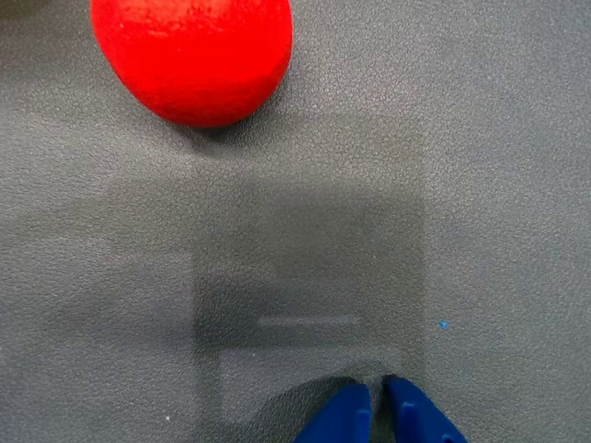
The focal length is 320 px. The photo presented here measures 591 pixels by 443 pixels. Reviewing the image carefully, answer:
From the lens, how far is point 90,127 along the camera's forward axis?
9.2 centimetres

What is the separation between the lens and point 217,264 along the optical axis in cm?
9.5

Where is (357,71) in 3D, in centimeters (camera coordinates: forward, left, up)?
(9.6, -1.9, 4.6)

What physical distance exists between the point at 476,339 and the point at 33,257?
0.441ft

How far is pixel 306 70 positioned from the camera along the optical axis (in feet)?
0.313

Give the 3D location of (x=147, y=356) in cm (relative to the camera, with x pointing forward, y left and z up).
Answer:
(9.4, 4.3, -3.8)

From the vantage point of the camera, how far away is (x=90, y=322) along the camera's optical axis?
0.305 feet

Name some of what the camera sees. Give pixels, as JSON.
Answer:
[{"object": "small matte red ball", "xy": [191, 57]}]

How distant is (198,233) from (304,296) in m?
0.037

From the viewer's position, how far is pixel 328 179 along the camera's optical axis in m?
0.096

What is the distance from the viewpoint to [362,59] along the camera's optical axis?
0.316ft

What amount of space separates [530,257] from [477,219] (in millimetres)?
21

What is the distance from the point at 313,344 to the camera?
97 millimetres

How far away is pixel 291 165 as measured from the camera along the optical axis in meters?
0.096

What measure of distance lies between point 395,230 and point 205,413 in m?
0.079
